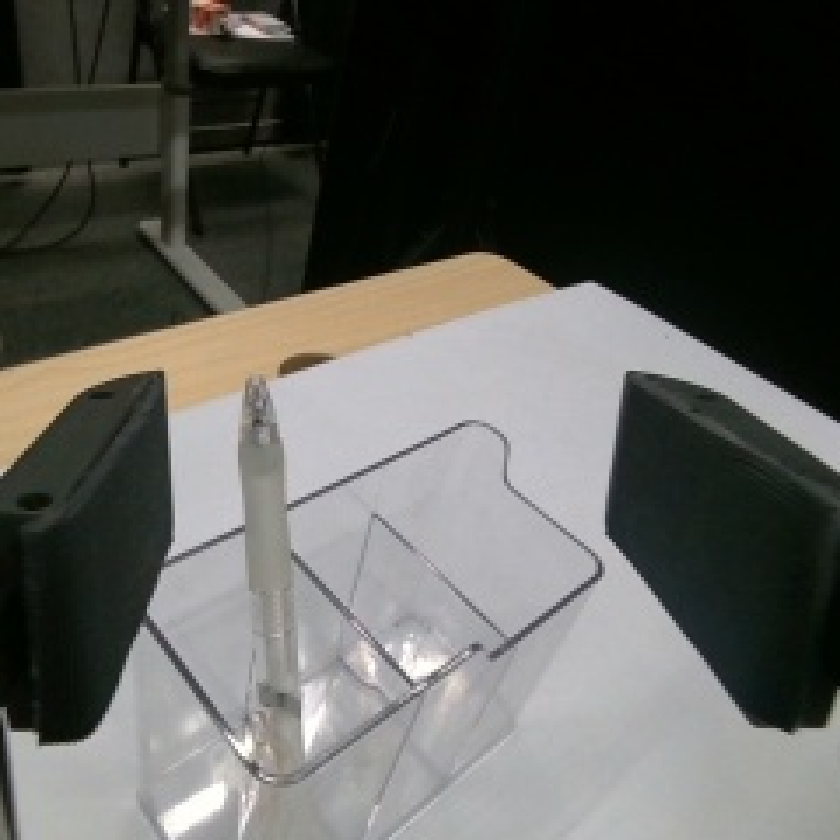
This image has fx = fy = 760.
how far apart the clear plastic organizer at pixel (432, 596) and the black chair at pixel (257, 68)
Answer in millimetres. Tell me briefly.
About 1776 millimetres, straight-line.
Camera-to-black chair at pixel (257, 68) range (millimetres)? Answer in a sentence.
It's roughly 1757 millimetres from the lens.
